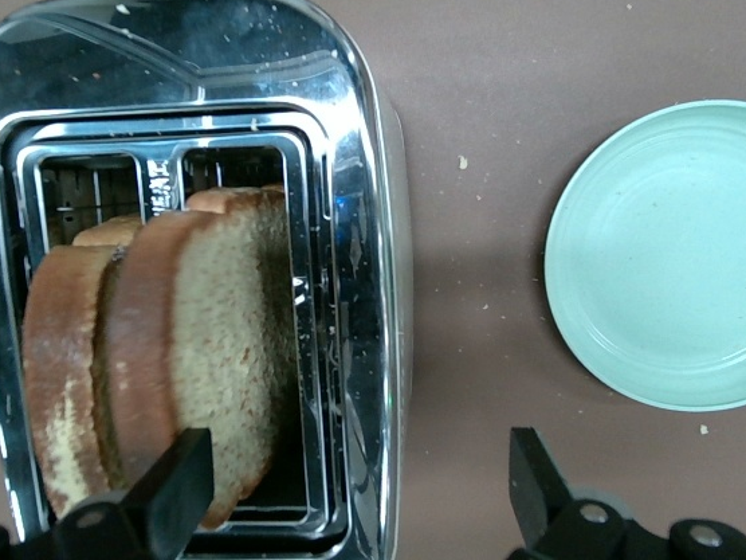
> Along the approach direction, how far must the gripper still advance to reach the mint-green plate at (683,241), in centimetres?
18.4
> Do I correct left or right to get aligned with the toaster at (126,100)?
left
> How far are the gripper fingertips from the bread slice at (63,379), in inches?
3.5
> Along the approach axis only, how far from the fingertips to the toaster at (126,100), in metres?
0.019
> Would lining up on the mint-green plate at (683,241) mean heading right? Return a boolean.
true
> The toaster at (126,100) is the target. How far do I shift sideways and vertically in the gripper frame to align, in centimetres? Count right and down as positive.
-8.0, -10.9
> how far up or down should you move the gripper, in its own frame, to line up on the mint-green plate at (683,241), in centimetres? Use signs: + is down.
-4.8
